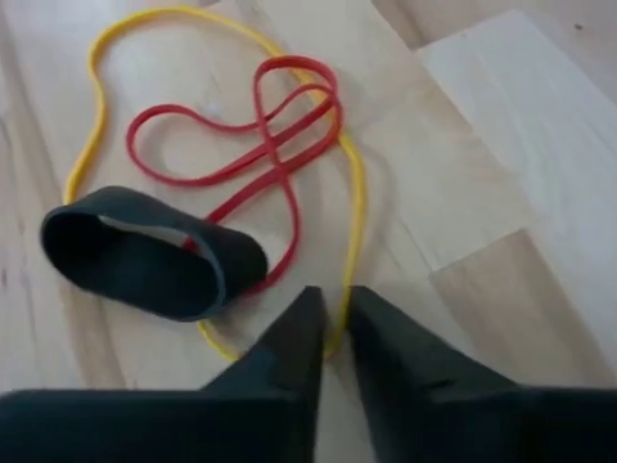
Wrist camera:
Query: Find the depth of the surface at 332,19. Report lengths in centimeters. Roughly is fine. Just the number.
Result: 14
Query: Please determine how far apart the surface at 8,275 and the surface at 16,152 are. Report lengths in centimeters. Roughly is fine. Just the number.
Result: 4
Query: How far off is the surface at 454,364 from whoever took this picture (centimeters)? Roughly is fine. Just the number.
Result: 7
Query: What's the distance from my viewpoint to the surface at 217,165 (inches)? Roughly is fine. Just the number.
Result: 5
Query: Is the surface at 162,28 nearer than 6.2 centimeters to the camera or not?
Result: No
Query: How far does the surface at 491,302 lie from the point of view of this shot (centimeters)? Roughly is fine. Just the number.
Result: 11
